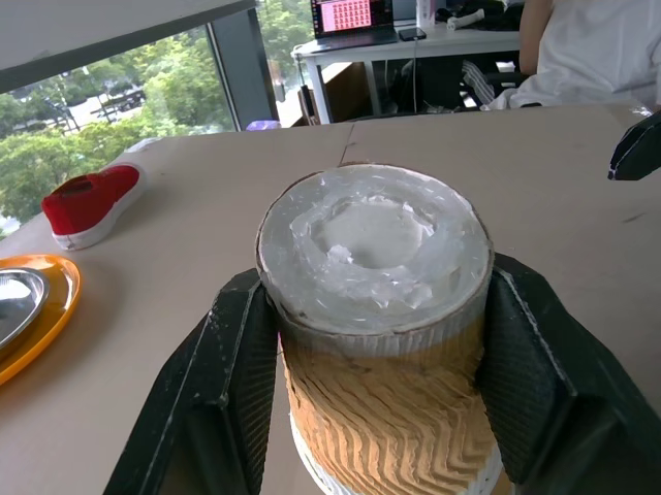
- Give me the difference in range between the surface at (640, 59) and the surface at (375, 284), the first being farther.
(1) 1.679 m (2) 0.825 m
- (2) 0.825 m
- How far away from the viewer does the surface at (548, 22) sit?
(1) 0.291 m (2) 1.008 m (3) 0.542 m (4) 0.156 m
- (2) 1.008 m
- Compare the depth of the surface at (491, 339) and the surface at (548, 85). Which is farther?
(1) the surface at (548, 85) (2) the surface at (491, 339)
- (1) the surface at (548, 85)
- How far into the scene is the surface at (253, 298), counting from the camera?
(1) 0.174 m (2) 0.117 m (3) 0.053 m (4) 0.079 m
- (4) 0.079 m
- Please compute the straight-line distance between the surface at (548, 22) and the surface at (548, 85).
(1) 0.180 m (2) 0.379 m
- (1) 0.180 m
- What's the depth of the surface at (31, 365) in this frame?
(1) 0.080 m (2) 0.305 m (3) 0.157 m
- (2) 0.305 m
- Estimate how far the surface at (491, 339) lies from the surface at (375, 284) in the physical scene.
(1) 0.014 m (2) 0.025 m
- (2) 0.025 m
